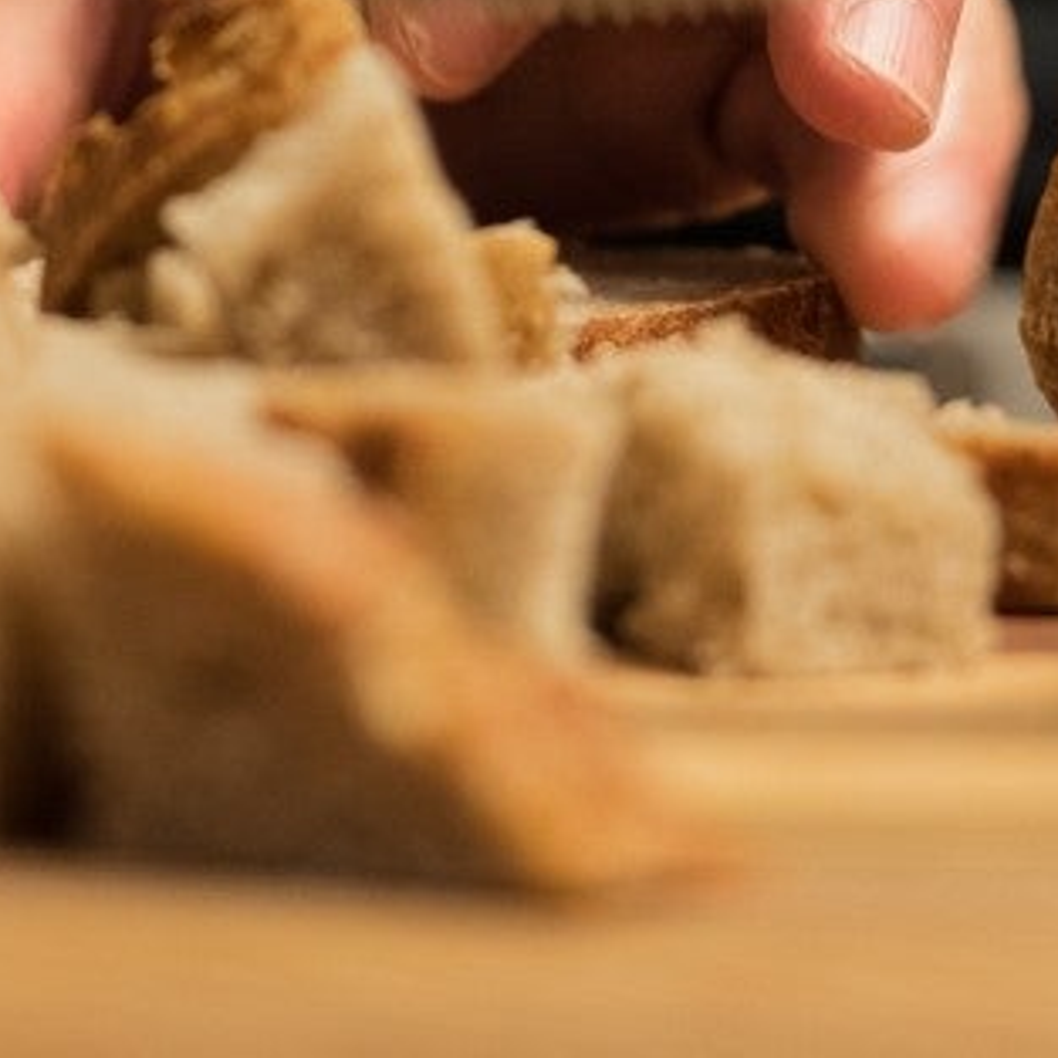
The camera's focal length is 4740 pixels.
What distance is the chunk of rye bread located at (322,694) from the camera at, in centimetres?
32.3
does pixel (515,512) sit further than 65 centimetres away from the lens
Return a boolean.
false
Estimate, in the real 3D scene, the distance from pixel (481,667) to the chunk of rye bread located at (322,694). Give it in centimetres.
1.1
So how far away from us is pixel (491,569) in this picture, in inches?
13.7
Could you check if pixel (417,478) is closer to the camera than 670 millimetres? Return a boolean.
true
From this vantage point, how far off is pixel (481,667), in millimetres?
323
